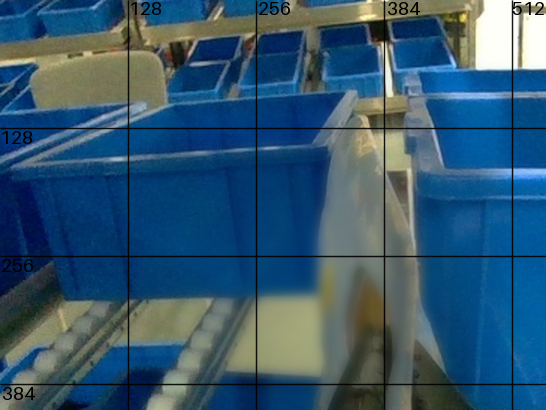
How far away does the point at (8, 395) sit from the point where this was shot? The depth is 564 mm.
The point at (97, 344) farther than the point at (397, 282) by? Roughly 585 mm.
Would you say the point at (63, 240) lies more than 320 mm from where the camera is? Yep.
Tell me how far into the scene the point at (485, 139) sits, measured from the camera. I'd say 681 mm.
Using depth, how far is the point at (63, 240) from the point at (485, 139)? ~496 mm
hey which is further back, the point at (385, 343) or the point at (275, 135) I think the point at (275, 135).
